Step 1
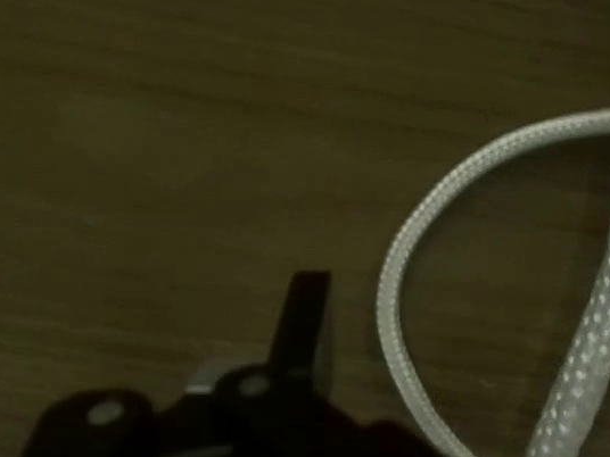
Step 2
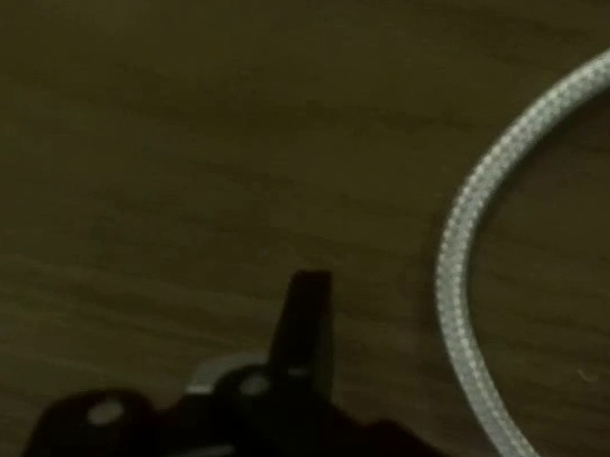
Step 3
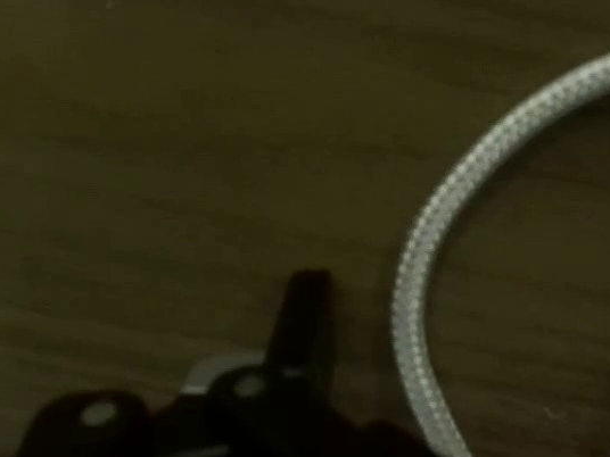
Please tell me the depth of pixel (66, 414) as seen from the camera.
The depth is 11.1 centimeters.
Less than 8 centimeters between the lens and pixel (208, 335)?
No
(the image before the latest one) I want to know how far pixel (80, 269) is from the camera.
17.8 centimeters.
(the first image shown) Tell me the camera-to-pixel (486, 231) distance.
Estimated at 21.7 centimeters.
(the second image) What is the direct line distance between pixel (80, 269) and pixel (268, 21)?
The distance is about 6.5 centimeters.
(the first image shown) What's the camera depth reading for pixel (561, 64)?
20.0 centimeters, roughly.
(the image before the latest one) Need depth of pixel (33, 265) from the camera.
I'd estimate 17.9 centimeters.
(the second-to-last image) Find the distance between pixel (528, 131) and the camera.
It's roughly 15.2 centimeters from the lens.
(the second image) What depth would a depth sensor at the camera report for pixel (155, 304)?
17.9 centimeters or so.
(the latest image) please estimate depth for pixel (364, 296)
Looks like 16.0 centimeters.
